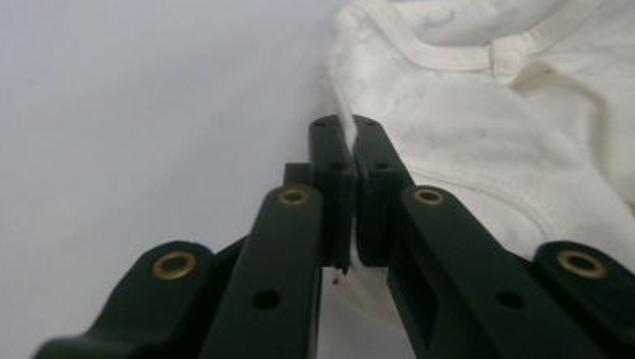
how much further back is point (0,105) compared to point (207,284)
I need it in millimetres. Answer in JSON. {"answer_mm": 66}
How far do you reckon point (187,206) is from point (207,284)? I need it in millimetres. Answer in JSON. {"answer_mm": 69}
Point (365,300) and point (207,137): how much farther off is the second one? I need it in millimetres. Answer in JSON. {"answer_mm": 29}
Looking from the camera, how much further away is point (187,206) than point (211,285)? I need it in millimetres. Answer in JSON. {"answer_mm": 61}
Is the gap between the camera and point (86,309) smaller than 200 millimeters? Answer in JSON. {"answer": true}
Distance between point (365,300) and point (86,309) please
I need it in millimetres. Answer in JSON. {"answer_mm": 86}
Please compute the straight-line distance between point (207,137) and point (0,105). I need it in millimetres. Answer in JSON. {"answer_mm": 76}
